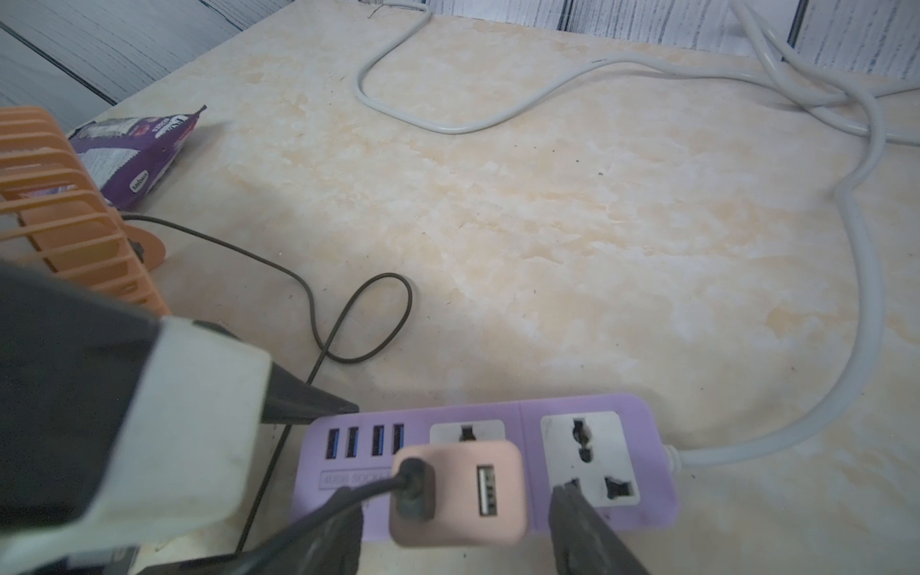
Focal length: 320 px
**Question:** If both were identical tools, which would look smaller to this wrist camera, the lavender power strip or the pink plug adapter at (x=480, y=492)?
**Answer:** the lavender power strip

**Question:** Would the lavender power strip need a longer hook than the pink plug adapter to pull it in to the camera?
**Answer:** yes

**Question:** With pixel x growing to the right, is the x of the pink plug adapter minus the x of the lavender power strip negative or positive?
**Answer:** positive

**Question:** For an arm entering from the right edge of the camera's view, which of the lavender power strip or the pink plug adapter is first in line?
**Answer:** the pink plug adapter

